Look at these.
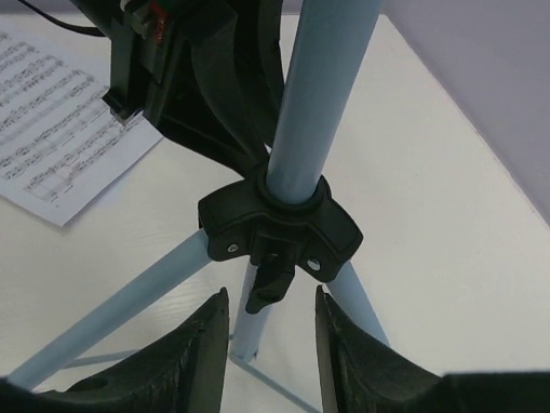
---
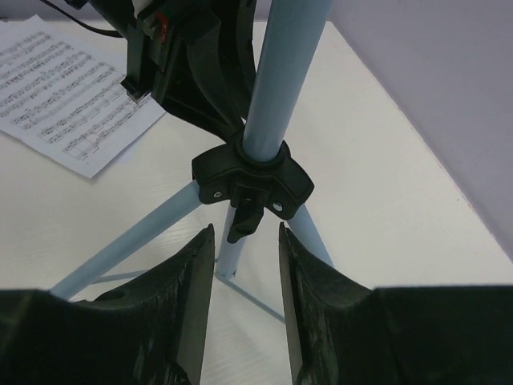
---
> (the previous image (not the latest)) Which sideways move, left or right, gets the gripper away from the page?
Right.
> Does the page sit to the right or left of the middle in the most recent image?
Left.
